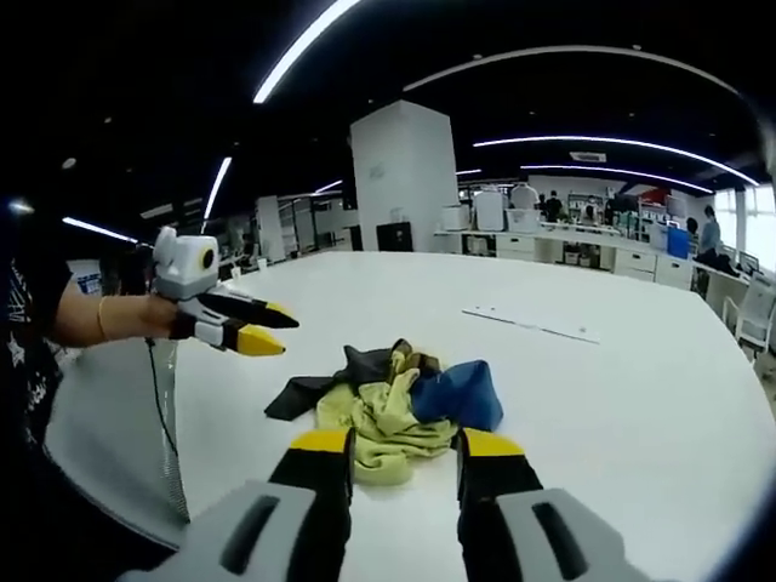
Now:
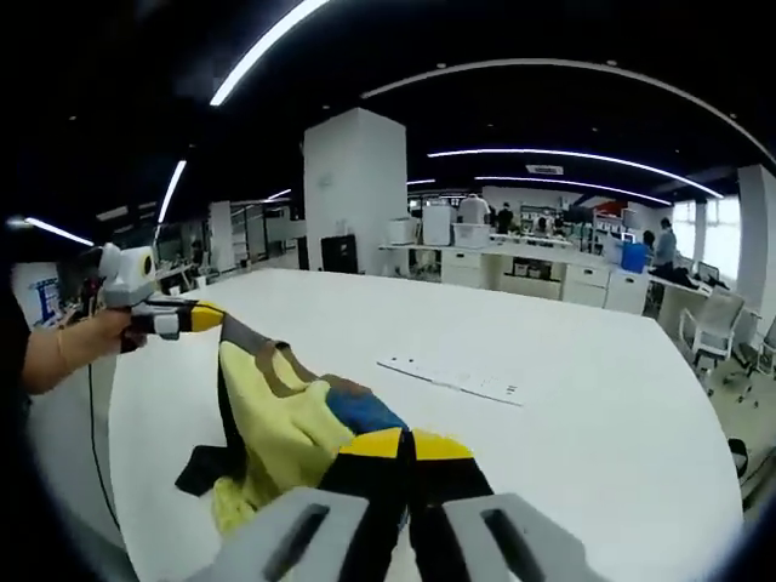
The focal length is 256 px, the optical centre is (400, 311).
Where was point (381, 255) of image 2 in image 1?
[436, 241]
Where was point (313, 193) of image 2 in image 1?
[364, 183]
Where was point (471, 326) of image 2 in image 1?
[538, 288]
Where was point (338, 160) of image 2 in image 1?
[388, 151]
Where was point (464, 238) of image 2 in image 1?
[518, 223]
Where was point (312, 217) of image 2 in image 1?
[364, 206]
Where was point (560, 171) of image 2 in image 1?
[603, 158]
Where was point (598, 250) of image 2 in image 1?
[645, 239]
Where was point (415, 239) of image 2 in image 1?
[469, 225]
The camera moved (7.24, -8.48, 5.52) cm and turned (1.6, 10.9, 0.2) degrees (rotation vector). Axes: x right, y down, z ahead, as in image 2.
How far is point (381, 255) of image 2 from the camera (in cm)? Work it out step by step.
Same point in image 1: (436, 241)
Lens distortion: small
With the camera's turn undone = (436, 241) rotated by (-1.6, -10.9, -0.2) degrees = (387, 249)
Parallax in x = 387 − 381 = 6 px, too small to triangulate
Depth ≈ 298.2 cm
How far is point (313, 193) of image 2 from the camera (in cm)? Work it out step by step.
Same point in image 1: (364, 183)
Lens distortion: too large to triangulate
Depth ≈ 284.1 cm
